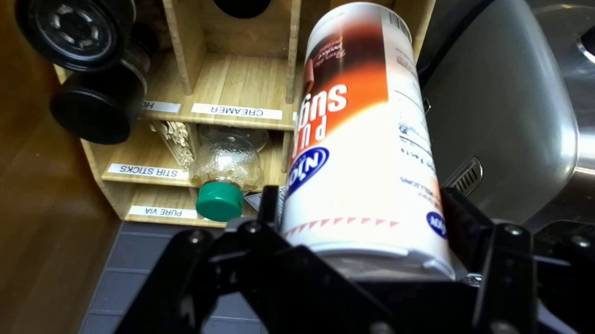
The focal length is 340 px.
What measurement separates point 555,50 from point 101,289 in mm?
494

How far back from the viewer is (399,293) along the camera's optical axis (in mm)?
91

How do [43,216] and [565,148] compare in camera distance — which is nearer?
[565,148]

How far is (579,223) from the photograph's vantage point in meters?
0.249

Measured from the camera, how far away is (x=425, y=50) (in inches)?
14.66

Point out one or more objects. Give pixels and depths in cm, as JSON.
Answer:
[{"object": "can", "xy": [358, 125], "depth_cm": 16.1}, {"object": "green-capped bottle", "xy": [220, 201], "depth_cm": 28.6}, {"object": "low wooden box", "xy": [186, 114], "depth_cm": 31.4}]

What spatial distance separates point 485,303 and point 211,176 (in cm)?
25.3

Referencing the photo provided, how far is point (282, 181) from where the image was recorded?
1.182 ft

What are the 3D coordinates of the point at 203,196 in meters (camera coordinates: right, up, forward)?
(-0.080, -0.025, 0.289)

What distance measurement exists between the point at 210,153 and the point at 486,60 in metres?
0.250

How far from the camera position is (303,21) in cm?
33.9

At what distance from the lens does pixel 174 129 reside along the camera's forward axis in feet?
1.039

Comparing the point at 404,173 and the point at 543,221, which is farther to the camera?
the point at 543,221

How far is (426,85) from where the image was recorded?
0.361 metres

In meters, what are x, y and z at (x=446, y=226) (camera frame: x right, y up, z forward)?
(0.067, -0.027, 0.154)

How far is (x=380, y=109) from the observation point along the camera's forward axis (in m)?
0.168

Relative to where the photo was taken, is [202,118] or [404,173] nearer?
[404,173]

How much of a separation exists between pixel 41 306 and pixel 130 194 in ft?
0.488
